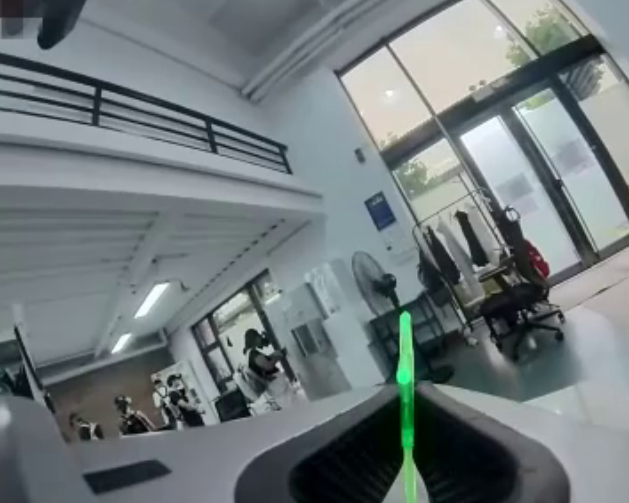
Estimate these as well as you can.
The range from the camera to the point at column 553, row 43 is 213 cm.
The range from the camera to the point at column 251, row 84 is 407 cm.
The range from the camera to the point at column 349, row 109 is 366 cm.
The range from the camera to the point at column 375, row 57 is 367 cm.
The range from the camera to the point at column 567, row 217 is 221 cm.
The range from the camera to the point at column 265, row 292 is 479 cm.
